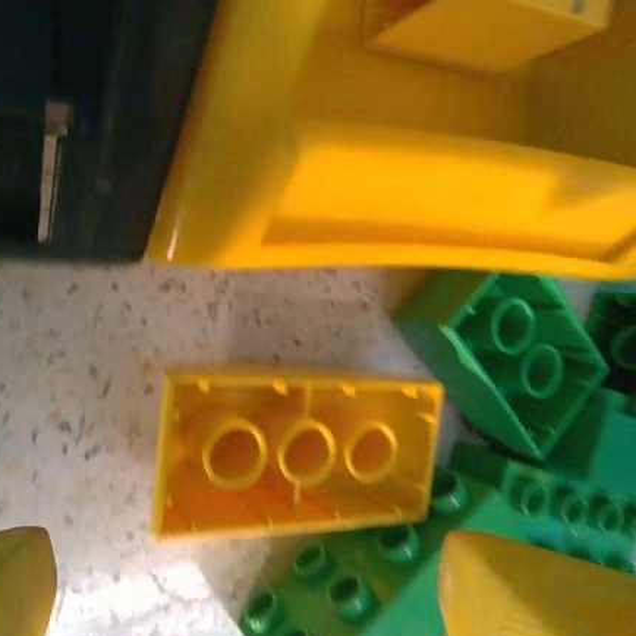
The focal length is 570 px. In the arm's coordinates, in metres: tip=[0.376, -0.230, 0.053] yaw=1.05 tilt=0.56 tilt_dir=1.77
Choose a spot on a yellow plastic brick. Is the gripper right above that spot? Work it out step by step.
Yellow plastic brick: at (296, 469)
Where the gripper would land: (205, 520)
Error right in the image ≈ 0.021 m
Error up in the image ≈ 0.006 m
Image right, in the arm's axes = (cos(yaw), sin(yaw)) = (cos(1.05), sin(1.05)) = (0.498, 0.867)
Image up, in the arm's axes = (-sin(yaw), cos(yaw)) = (-0.867, 0.498)
Move = error right × image right + error up × image up = 0.021 × (0.498, 0.867) + 0.006 × (-0.867, 0.498) = (0.005, 0.021) m
Goal = tip + move = (0.376, -0.230) + (0.005, 0.021) = (0.381, -0.209) m
Distance to move = √(0.005² + 0.021²) = 0.022 m
Lined up (within 0.02 m)? 0.022 ≥ 0.02, so no
